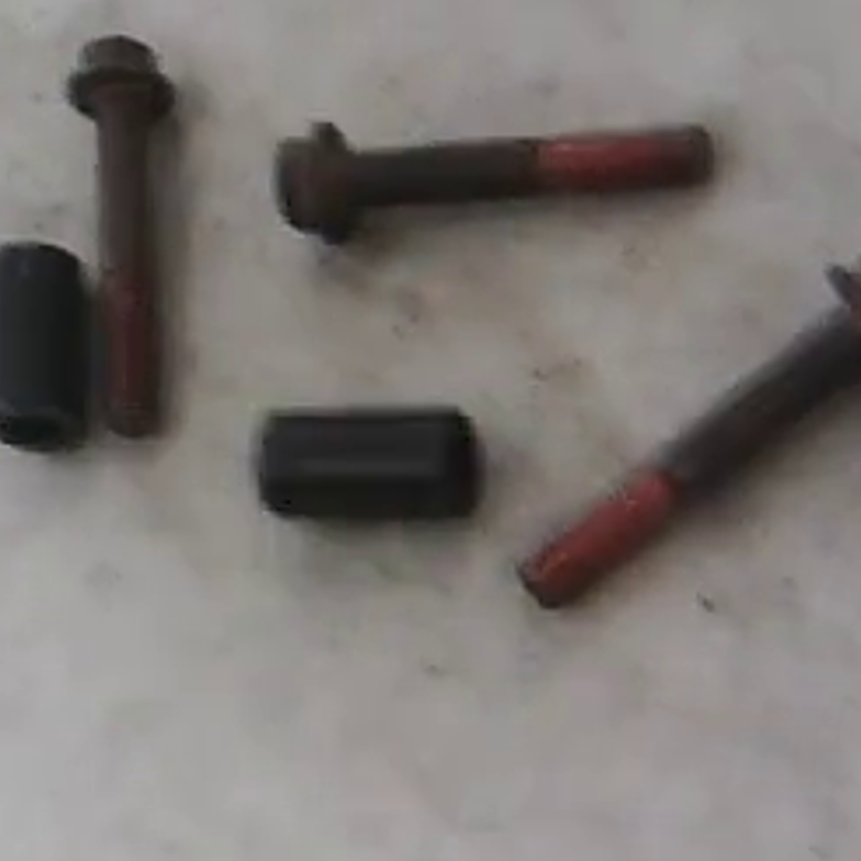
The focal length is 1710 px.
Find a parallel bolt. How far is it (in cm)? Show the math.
Location: (327, 180)
Edges: (278, 181), (701, 185)
Span in pixels = √((701 − 278)² + (185 − 181)²) = 423 px
True span ≈ 7.3 cm
Distance = focal length × true span / span in pixels = 1710 × 7.3 / 423 = 29.5 cm
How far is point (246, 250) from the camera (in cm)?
31.7
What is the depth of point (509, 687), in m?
0.274
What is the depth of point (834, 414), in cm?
26.7
